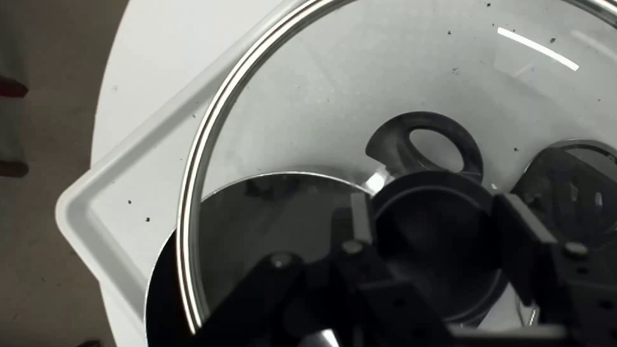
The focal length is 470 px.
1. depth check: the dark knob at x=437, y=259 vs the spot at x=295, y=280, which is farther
dark knob at x=437, y=259
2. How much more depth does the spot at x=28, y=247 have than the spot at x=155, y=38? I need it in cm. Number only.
88.8
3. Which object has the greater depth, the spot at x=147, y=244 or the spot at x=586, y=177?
spot at x=147, y=244
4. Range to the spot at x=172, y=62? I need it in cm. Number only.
47.3
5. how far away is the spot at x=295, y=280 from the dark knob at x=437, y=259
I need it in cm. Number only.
6.9
